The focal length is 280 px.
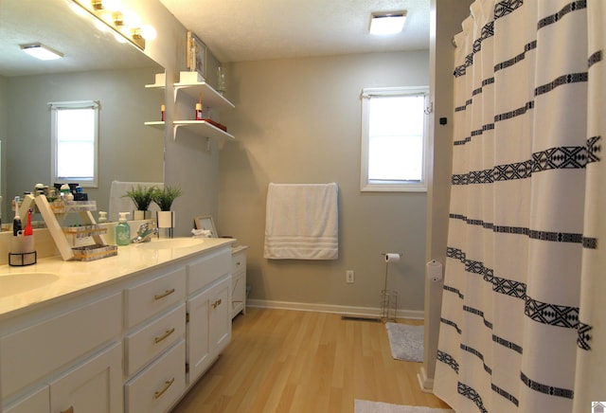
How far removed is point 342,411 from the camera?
1447mm

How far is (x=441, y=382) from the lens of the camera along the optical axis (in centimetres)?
144

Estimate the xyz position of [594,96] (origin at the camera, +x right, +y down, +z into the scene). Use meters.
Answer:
(0.64, -0.24, 0.61)

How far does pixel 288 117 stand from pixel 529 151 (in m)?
2.21

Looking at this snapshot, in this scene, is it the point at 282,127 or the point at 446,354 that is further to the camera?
the point at 282,127

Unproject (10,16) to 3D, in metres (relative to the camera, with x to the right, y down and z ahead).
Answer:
(-1.19, -0.77, 1.13)

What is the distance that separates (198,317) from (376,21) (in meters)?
2.42

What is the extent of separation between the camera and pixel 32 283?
102cm

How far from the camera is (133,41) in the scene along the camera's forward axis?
1.74m

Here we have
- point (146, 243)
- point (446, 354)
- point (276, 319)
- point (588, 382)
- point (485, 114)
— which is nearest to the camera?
point (588, 382)

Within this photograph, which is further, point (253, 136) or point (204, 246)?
point (253, 136)

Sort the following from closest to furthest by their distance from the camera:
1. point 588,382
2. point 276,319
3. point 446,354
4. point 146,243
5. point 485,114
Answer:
1. point 588,382
2. point 485,114
3. point 446,354
4. point 146,243
5. point 276,319

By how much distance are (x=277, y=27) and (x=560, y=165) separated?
2.28 metres

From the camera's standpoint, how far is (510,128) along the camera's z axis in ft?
3.19

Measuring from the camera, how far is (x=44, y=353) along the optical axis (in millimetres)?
746

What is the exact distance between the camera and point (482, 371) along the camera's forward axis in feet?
3.70

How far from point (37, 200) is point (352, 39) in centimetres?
247

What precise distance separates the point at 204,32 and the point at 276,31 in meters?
0.61

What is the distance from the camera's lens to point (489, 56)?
1.10m

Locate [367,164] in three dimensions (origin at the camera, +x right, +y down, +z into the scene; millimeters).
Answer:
(631, -410, 2701)

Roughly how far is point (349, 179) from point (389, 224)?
58 centimetres

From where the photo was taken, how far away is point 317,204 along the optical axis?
2682 mm

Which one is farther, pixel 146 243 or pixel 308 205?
pixel 308 205
